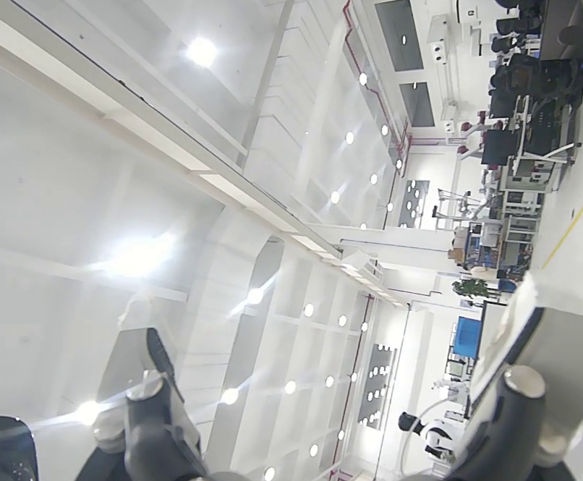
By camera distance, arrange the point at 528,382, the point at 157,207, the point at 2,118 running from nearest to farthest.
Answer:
the point at 528,382, the point at 2,118, the point at 157,207

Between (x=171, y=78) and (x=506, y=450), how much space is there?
4.045 metres

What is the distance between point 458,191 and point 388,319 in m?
2.579

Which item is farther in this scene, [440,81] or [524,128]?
[440,81]

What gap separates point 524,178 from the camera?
14.991ft

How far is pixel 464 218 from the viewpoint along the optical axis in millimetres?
5509

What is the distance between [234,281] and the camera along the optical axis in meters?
4.234

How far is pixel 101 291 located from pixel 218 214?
155.5cm

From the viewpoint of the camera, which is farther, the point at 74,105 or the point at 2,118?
the point at 74,105

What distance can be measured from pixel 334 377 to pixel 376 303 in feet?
5.411

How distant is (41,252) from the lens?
2.893 meters

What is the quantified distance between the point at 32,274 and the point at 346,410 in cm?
535.4

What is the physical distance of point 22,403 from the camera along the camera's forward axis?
275.0cm

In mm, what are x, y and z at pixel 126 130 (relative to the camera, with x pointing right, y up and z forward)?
(-1470, 1003, 3316)

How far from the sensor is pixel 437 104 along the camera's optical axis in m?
6.003

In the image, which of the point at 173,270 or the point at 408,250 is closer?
the point at 173,270

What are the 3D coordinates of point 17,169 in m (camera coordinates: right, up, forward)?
(-2.091, 0.550, 2.755)

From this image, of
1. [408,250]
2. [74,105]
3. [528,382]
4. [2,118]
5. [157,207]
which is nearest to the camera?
[528,382]

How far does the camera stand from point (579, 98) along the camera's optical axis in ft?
12.006

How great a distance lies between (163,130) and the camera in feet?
10.726

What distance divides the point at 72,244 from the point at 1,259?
0.530 m

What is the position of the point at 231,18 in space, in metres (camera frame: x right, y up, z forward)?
(-0.636, 2.454, 4.037)

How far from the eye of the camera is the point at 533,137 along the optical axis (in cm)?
410.9
